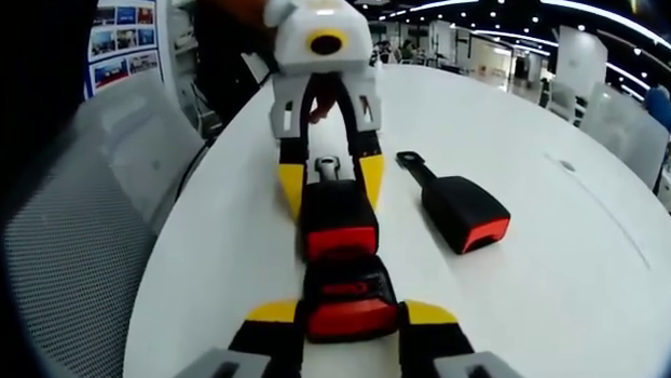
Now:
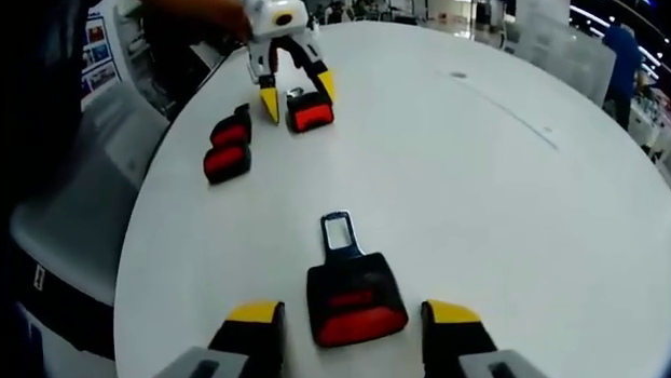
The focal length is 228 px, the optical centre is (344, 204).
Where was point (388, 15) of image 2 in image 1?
[434, 62]
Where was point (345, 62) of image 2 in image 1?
[445, 119]
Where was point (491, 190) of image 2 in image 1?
out of view
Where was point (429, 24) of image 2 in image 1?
[473, 76]
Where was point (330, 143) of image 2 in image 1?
[504, 278]
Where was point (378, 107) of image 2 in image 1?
[528, 214]
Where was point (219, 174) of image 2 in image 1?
[338, 332]
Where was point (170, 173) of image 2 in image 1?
[205, 251]
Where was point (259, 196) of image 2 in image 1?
out of view
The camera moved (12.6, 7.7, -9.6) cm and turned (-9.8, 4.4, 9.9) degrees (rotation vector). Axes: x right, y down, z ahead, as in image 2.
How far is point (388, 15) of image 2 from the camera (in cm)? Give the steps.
Same point in image 1: (434, 62)
Lens distortion: too large to triangulate
Depth by eye ≈ 401.5 cm
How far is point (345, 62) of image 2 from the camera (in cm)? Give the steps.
Same point in image 1: (445, 119)
Lens distortion: too large to triangulate
Depth by eye ≈ 45.8 cm
